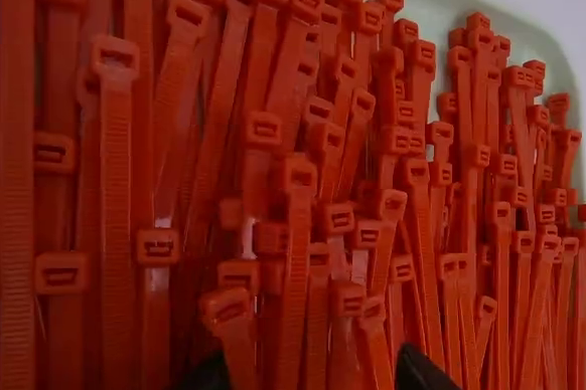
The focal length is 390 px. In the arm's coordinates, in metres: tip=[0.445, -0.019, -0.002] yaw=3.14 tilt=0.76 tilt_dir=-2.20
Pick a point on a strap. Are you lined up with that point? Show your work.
Strap: pixel (16, 4)
Going straight down, the gripper lands at: (306, 364)
Gap right in the picture ≈ -0.065 m
Gap up in the picture ≈ 0.077 m
Picture right, in the arm's axes = (cos(yaw), sin(yaw)) = (cos(3.14), sin(3.14)) = (-1.000, 0.002)
Picture up, in the arm's axes = (-sin(yaw), cos(yaw)) = (-0.002, -1.000)
Move = gap right * picture right + gap up * picture up = -0.065 * (-1.000, 0.002) + 0.077 * (-0.002, -1.000) = (0.065, -0.077) m
Target = tip + move = (0.445, -0.019) + (0.065, -0.077) = (0.510, -0.096) m
Length of the move = sqrt(0.065^2 + (-0.077)^2) = 0.101 m
Lined up (within 0.02 m)? 0.101 >= 0.02, so no
